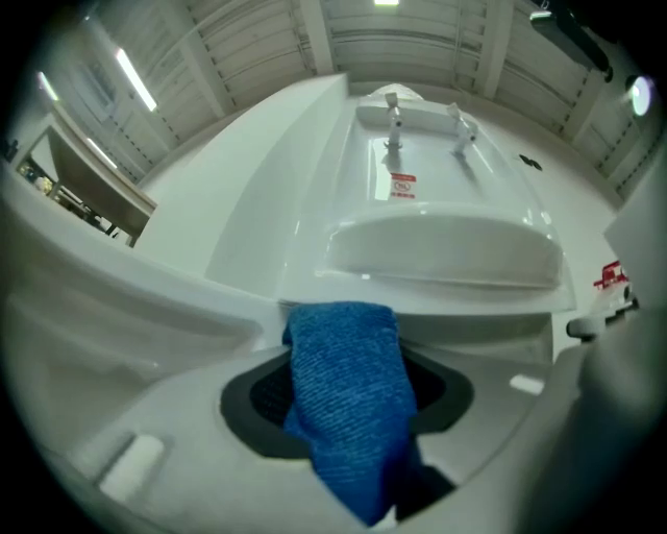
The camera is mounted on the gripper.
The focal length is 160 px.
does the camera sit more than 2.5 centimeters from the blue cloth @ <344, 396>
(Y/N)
Y

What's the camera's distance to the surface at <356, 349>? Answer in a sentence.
The surface at <356, 349> lies at roughly 6.9 centimeters from the camera.

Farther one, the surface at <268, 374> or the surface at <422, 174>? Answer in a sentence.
When the surface at <268, 374> and the surface at <422, 174> are compared by camera distance, the farther is the surface at <422, 174>.

